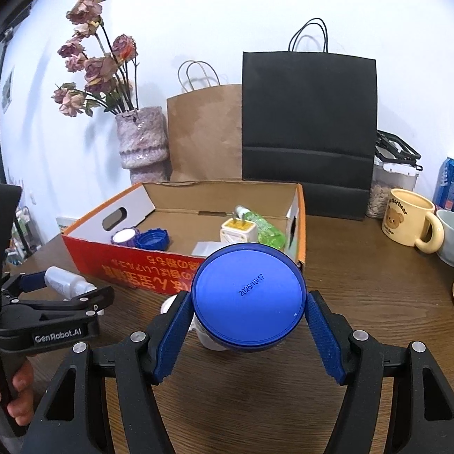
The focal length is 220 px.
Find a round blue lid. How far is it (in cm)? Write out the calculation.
Pixel: (248, 295)
Edge pixels: (193, 308), (305, 285)
Span in pixels = sqrt((305 - 193)**2 + (308 - 285)**2) = 114 px
Actual span ~ 6.3 cm
Depth = focal length * actual span / span in pixels = 220 * 6.3 / 114 = 12.2 cm
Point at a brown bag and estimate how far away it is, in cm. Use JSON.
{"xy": [205, 132], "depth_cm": 42.8}
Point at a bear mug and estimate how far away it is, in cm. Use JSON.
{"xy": [408, 223], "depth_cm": 28.9}
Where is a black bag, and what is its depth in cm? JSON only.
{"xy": [308, 129], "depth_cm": 33.9}
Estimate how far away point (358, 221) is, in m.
0.383
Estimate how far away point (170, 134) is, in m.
0.469
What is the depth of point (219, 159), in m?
0.444
